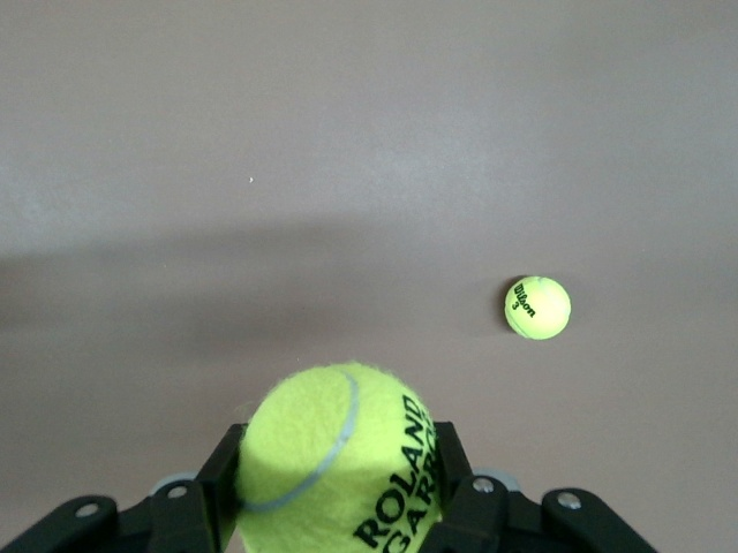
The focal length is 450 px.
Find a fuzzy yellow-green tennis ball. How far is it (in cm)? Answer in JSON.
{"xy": [337, 475], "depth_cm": 11.2}
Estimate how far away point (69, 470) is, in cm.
52.6
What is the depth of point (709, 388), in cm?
54.1
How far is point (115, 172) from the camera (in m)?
0.47
